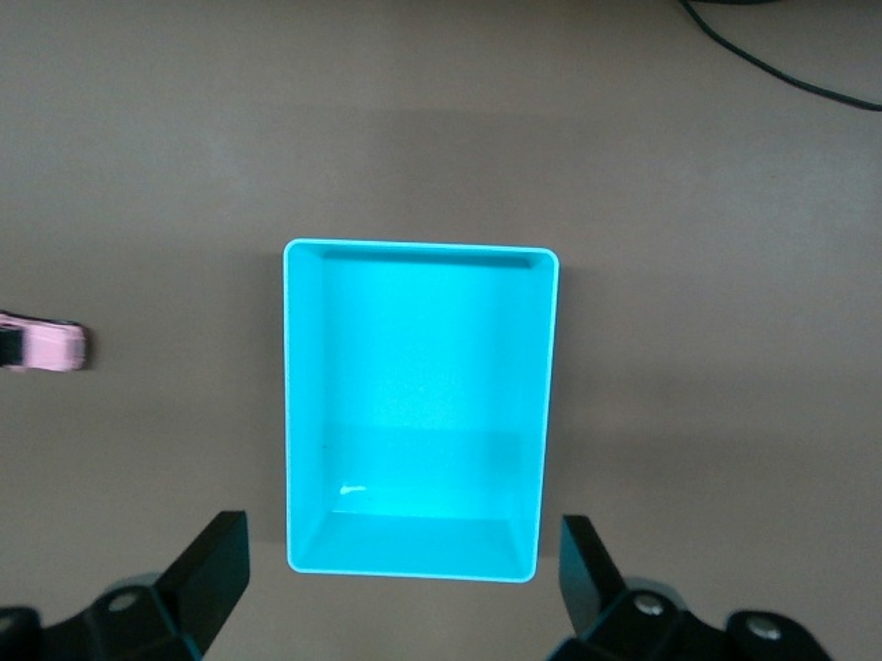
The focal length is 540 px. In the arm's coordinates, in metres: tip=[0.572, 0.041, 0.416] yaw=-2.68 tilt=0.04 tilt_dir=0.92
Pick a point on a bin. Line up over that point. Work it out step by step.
Bin: at (421, 251)
Going straight down, the gripper lands at: (443, 339)
Gap right in the image ≈ -0.020 m
Gap up in the image ≈ 0.090 m
Image right, in the arm's axes = (cos(yaw), sin(yaw)) = (cos(-2.68), sin(-2.68)) = (-0.895, -0.445)
Image up, in the arm's axes = (-sin(yaw), cos(yaw)) = (0.445, -0.895)
Move = gap right × image right + gap up × image up = -0.020 × (-0.895, -0.445) + 0.090 × (0.445, -0.895) = (0.058, -0.072) m
Goal = tip + move = (0.572, 0.041) + (0.058, -0.072) = (0.630, -0.031) m
Distance to move = √(0.058² + (-0.072)²) = 0.092 m
Lined up to begin with (within 0.02 m)? 0.092 ≥ 0.02, so no
